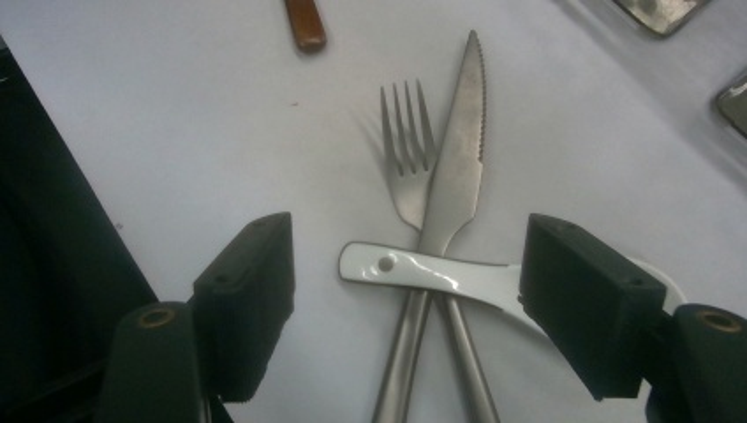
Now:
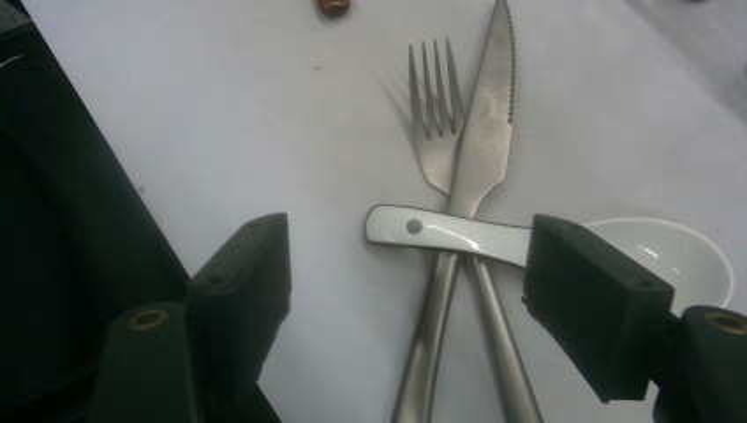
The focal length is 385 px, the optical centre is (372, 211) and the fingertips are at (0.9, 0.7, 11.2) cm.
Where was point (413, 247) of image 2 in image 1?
[385, 285]
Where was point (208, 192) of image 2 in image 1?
[185, 228]
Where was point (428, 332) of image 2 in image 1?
[401, 364]
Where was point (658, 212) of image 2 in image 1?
[623, 246]
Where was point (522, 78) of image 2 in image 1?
[492, 116]
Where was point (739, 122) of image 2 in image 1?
[699, 157]
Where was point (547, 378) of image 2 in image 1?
[514, 410]
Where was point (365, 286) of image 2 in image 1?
[339, 322]
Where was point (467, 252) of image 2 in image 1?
[438, 291]
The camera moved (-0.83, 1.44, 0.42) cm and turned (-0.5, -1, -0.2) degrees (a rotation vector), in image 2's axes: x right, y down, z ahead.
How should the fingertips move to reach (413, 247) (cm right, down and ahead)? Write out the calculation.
In image 1: (385, 285)
Lens distortion: small
Corrected for the turn = (385, 285) rotated by (0.5, 1, 0.2) degrees = (391, 282)
Disparity in y = 282 - 247 = 35 px
Pixels from centre = 282 - 211 = 71 px
Depth = (focal length × move down - pixels from centre × move ahead) / disparity = (385 × 1.44 - 71 × 0.42) / 35 = (554.4 - 29.82) / 35 = 524.58 / 35 = 15.0 cm
Right of the camera = (x - centre x) × depth / focal length = (413 - 372) × 15.0 / 385 = 1.6 cm
Down from the camera = (y - centre y) × depth / focal length = (247 - 211) × 15.0 / 385 = 1.4 cm
Offset = (right, down, depth) - fingertips = (1.6, 1.4, 15.0) - (0.9, 0.7, 11.2) = (0.7, 0.7, 3.8) cm
Between the fingers? no
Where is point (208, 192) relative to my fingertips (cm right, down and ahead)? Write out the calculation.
In image 1: (185, 228)
Lens distortion: small
Corrected for the turn = (185, 228) rotated by (0.5, 1, 0.2) degrees = (193, 224)
Disparity in y = 224 - 192 = 32 px
Pixels from centre = 224 - 211 = 13 px
Depth = (focal length × move down - pixels from centre × move ahead) / disparity = (385 × 1.44 - 13 × 0.42) / 32 = (554.4 - 5.46) / 32 = 548.94 / 32 = 17.2 cm
Right of the camera = (x - centre x) × depth / focal length = (208 - 372) × 17.2 / 385 = -7.3 cm
Down from the camera = (y - centre y) × depth / focal length = (192 - 211) × 17.2 / 385 = -0.8 cm
Offset = (right, down, depth) - fingertips = (-7.3, -0.8, 17.2) - (0.9, 0.7, 11.2) = (-8.2, -1.5, 6.0) cm
Between the fingers? no
